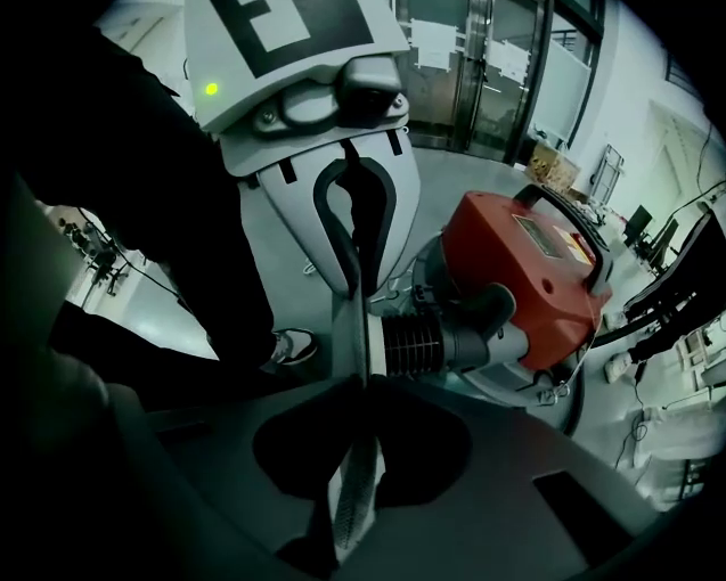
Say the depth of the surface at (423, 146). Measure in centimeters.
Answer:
about 169.2 centimeters
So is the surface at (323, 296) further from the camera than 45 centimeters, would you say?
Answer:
yes
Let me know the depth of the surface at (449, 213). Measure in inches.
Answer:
about 37.5 inches
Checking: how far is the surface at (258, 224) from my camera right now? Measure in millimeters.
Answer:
about 991 millimeters
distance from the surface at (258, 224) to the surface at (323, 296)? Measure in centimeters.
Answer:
about 77.0 centimeters
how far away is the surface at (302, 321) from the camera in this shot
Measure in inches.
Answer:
about 24.7 inches
